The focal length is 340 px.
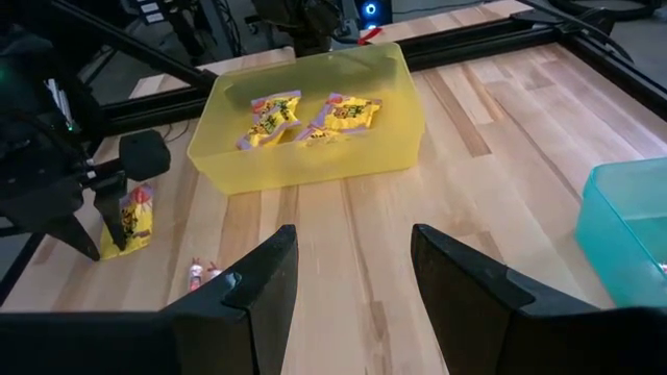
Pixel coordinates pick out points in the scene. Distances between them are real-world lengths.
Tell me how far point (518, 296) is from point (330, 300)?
242 mm

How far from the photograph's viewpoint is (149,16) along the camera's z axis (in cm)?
152.3

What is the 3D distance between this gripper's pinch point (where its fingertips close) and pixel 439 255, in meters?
0.027

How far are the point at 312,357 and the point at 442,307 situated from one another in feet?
0.672

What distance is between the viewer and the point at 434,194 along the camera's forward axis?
1.148 feet

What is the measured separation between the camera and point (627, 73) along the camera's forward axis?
40.1 cm

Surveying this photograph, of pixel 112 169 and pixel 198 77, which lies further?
pixel 198 77

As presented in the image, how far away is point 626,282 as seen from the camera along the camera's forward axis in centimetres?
23.2

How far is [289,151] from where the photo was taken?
353mm

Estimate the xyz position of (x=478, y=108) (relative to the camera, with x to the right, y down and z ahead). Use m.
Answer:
(0.188, -0.098, 0.432)

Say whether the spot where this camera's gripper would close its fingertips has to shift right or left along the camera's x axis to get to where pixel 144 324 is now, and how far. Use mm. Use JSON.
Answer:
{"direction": "left", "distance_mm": 30}

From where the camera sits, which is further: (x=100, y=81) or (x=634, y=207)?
(x=100, y=81)

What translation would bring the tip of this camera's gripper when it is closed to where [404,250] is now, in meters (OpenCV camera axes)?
(0.057, 0.041, 0.202)

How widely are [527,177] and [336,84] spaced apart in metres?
0.283

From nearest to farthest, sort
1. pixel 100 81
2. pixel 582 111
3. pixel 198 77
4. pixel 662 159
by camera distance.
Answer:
1. pixel 662 159
2. pixel 582 111
3. pixel 198 77
4. pixel 100 81

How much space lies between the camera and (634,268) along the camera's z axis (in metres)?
0.221

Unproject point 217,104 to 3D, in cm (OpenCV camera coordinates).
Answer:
(-15.0, -10.6, 44.6)

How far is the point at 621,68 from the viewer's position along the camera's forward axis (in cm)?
41.1

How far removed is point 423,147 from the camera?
40.1cm

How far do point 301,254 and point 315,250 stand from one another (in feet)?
0.045

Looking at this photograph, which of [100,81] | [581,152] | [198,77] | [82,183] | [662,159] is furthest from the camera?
[100,81]

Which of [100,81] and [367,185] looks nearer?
[367,185]

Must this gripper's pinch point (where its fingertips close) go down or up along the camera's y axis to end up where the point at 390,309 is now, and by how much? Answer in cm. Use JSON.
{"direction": "down", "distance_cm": 8.3}

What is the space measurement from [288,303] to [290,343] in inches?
8.30

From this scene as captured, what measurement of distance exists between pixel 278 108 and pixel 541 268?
34.2cm

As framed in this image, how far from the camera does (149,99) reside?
56.4 centimetres

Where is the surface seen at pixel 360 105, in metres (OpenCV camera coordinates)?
(0.039, -0.107, 0.458)
